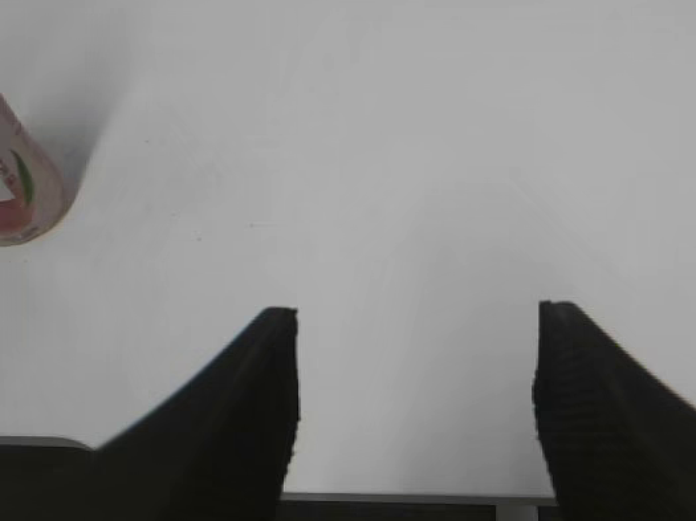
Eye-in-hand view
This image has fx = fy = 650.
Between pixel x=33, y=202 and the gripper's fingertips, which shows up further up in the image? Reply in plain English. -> Pixel x=33, y=202 is further up in the image.
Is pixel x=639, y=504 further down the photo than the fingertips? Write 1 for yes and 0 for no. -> 1.
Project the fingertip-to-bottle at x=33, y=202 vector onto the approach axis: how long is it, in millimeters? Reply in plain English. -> 268 millimetres ahead.
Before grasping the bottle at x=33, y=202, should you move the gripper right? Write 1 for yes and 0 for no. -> 0
